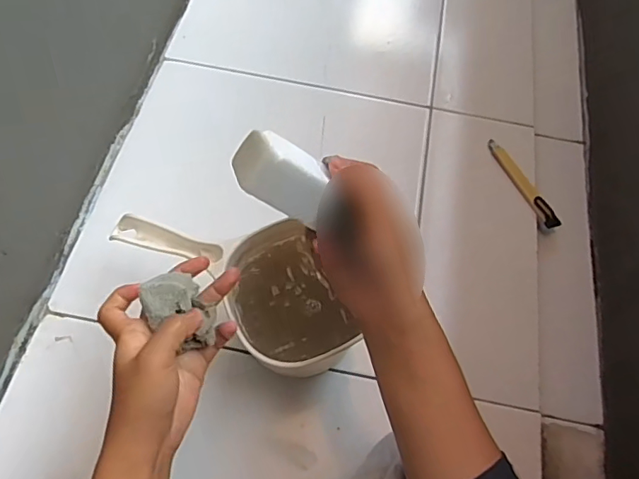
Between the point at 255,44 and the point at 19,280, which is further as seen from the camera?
the point at 255,44

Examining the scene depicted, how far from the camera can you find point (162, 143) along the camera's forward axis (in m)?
0.693

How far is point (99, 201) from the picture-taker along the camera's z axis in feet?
2.082

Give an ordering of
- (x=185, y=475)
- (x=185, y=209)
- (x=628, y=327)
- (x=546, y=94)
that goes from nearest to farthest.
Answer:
(x=185, y=475)
(x=628, y=327)
(x=185, y=209)
(x=546, y=94)

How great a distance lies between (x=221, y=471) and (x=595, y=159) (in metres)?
0.623

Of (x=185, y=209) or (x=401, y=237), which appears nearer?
(x=401, y=237)

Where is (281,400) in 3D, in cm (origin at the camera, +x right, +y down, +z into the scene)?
(-3.9, 16.7, 52.9)

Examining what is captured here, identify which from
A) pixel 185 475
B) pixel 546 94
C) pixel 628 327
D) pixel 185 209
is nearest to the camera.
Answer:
pixel 185 475

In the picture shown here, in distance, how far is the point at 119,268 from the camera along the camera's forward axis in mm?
601

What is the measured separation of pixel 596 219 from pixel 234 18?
2.034 ft

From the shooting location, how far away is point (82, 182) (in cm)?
61.5

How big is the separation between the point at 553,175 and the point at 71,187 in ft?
2.087

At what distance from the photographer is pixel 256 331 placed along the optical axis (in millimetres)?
513

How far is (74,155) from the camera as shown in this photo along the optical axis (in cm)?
59.7

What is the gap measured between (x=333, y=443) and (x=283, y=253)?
200 millimetres

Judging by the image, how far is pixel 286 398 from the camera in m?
0.531

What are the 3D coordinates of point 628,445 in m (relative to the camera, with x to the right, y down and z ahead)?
(0.334, 0.222, 0.552)

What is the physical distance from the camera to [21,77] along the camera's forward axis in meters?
0.505

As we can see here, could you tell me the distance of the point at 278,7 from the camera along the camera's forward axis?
85.6 cm

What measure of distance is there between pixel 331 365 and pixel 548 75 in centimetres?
55.0

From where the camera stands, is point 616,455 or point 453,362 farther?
point 616,455

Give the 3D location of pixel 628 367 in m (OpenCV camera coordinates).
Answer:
(0.327, 0.135, 0.541)

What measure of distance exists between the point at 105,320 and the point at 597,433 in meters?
0.510
